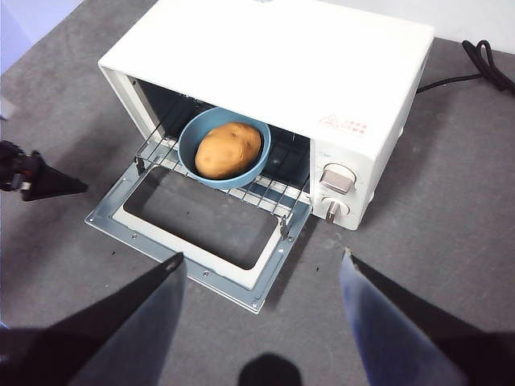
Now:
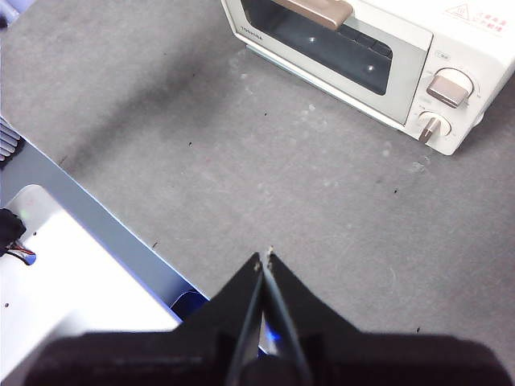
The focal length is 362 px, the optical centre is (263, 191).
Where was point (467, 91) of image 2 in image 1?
[351, 180]
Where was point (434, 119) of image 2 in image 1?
[333, 203]
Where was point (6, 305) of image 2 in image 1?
out of view
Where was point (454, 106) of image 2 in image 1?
[343, 193]
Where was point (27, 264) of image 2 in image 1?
out of view
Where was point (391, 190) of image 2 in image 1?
[314, 268]
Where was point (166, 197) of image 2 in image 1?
hidden
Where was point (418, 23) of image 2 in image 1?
[300, 132]
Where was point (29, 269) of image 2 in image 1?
out of view
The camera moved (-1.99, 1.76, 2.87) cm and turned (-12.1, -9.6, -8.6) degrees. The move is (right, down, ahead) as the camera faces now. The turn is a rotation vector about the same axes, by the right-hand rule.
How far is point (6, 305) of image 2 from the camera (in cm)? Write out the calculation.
Same point in image 1: out of view, so can't triangulate
Depth ~ 50.4 cm
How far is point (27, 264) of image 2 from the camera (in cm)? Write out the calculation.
Same point in image 1: out of view, so can't triangulate
Depth ~ 51.8 cm
